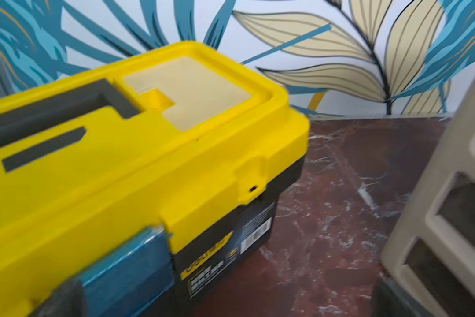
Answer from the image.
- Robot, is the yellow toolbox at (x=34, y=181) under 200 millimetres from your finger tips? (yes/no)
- Yes.
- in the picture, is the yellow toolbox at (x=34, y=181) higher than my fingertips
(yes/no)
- Yes.
